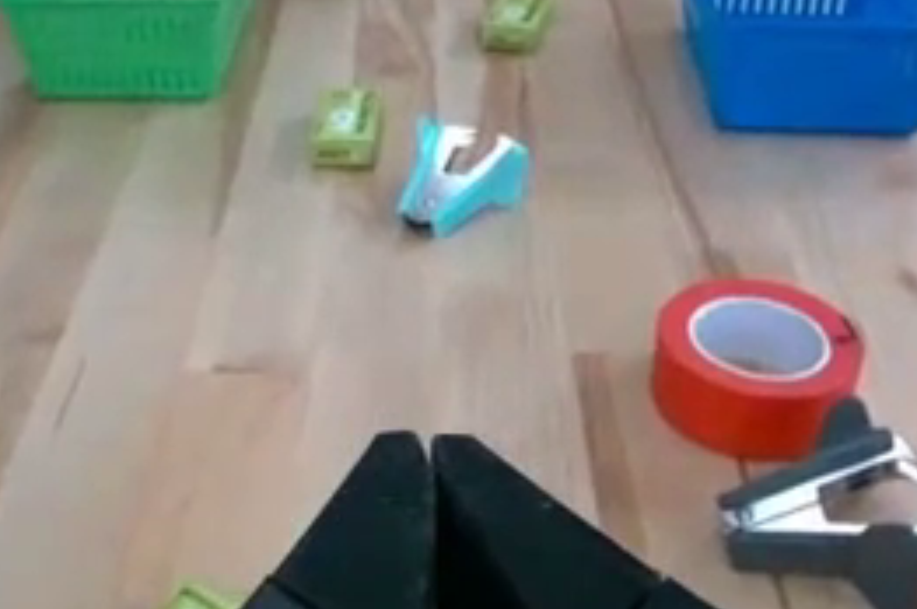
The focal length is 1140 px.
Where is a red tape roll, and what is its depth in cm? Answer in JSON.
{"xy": [761, 355], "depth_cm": 35.5}
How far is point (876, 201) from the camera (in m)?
0.461
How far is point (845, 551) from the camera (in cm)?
29.3
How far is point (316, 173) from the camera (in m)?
0.491
